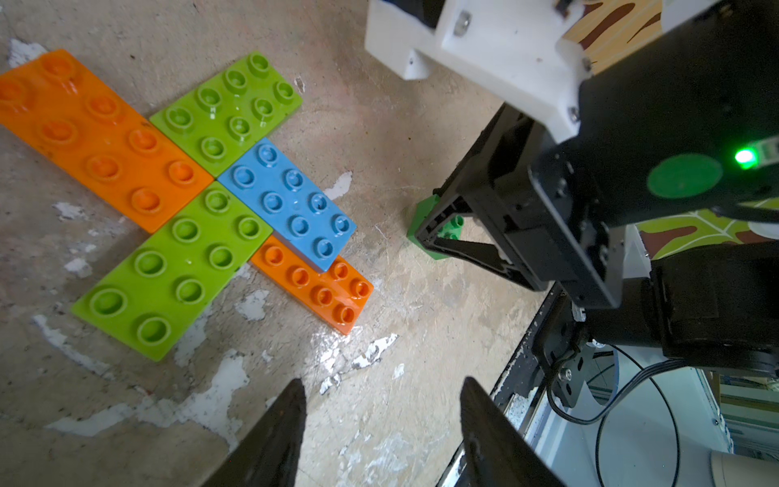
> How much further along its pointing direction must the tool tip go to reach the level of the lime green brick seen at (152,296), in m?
0.020
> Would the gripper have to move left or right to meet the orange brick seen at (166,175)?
left
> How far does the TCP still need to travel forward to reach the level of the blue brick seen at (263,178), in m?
0.070
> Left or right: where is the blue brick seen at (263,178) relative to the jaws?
left
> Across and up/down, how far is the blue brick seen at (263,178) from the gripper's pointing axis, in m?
0.060 to the left, 0.053 up
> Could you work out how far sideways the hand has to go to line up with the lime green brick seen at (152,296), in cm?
8.7 to the left
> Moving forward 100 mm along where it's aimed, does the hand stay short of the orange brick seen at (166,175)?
No
